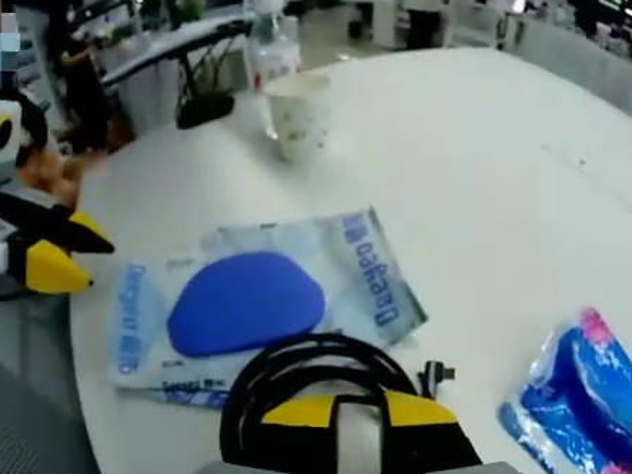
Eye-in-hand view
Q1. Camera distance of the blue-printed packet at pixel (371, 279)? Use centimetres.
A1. Roughly 18.2 cm.

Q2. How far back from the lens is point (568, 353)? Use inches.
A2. Roughly 4.5 in.

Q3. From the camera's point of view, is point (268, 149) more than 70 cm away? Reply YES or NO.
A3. NO.

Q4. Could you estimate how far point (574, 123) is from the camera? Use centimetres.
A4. Roughly 36.4 cm.

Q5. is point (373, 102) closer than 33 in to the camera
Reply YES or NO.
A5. YES.

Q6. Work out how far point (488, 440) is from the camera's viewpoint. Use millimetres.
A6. Roughly 116 mm.

